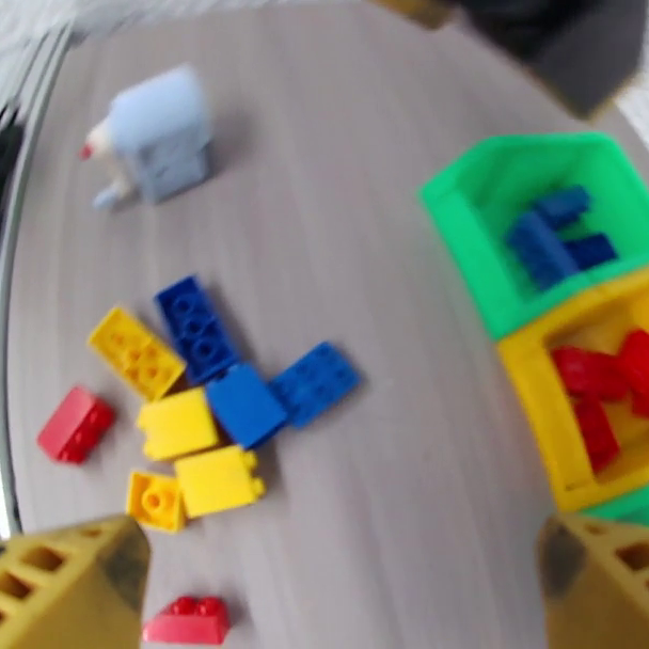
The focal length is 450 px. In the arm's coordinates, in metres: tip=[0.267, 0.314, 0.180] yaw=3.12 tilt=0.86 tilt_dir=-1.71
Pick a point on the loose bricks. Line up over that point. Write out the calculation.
Loose bricks: at (246, 402)
Going straight down, the gripper lands at: (316, 519)
Error right in the picture ≈ -0.040 m
Error up in the picture ≈ 0.064 m
Picture right, in the arm's axes = (cos(yaw), sin(yaw)) = (cos(3.12), sin(3.12)) = (-1.000, 0.022)
Picture up, in the arm's axes = (-sin(yaw), cos(yaw)) = (-0.022, -1.000)
Move = error right * picture right + error up * picture up = -0.040 * (-1.000, 0.022) + 0.064 * (-0.022, -1.000) = (0.039, -0.065) m
Target = tip + move = (0.267, 0.314) + (0.039, -0.065) = (0.306, 0.249) m
Length of the move = sqrt(0.039^2 + (-0.065)^2) = 0.076 m
Lined up before the move (within 0.02 m)? 0.076 >= 0.02, so no
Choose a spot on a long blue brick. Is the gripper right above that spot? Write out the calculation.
Long blue brick: at (194, 327)
Going straight down, the gripper lands at: (316, 519)
Error right in the picture ≈ -0.076 m
Error up in the picture ≈ 0.112 m
Picture right, in the arm's axes = (cos(yaw), sin(yaw)) = (cos(3.12), sin(3.12)) = (-1.000, 0.022)
Picture up, in the arm's axes = (-sin(yaw), cos(yaw)) = (-0.022, -1.000)
Move = error right * picture right + error up * picture up = -0.076 * (-1.000, 0.022) + 0.112 * (-0.022, -1.000) = (0.074, -0.114) m
Target = tip + move = (0.267, 0.314) + (0.074, -0.114) = (0.341, 0.200) m
Length of the move = sqrt(0.074^2 + (-0.114)^2) = 0.136 m
Lined up (within 0.02 m)? 0.136 >= 0.02, so no
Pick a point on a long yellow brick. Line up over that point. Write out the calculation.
Long yellow brick: at (135, 351)
Going straight down, the gripper lands at: (316, 519)
Error right in the picture ≈ -0.114 m
Error up in the picture ≈ 0.094 m
Picture right, in the arm's axes = (cos(yaw), sin(yaw)) = (cos(3.12), sin(3.12)) = (-1.000, 0.022)
Picture up, in the arm's axes = (-sin(yaw), cos(yaw)) = (-0.022, -1.000)
Move = error right * picture right + error up * picture up = -0.114 * (-1.000, 0.022) + 0.094 * (-0.022, -1.000) = (0.112, -0.097) m
Target = tip + move = (0.267, 0.314) + (0.112, -0.097) = (0.379, 0.217) m
Length of the move = sqrt(0.112^2 + (-0.097)^2) = 0.148 m
Lined up before the move (within 0.02 m)? 0.148 >= 0.02, so no
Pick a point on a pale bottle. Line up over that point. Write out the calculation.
Pale bottle: at (159, 135)
Going straight down, the gripper lands at: (316, 519)
Error right in the picture ≈ -0.112 m
Error up in the picture ≈ 0.223 m
Picture right, in the arm's axes = (cos(yaw), sin(yaw)) = (cos(3.12), sin(3.12)) = (-1.000, 0.022)
Picture up, in the arm's axes = (-sin(yaw), cos(yaw)) = (-0.022, -1.000)
Move = error right * picture right + error up * picture up = -0.112 * (-1.000, 0.022) + 0.223 * (-0.022, -1.000) = (0.107, -0.225) m
Target = tip + move = (0.267, 0.314) + (0.107, -0.225) = (0.374, 0.089) m
Length of the move = sqrt(0.107^2 + (-0.225)^2) = 0.249 m
Lined up before the move (within 0.02 m)? 0.249 >= 0.02, so no
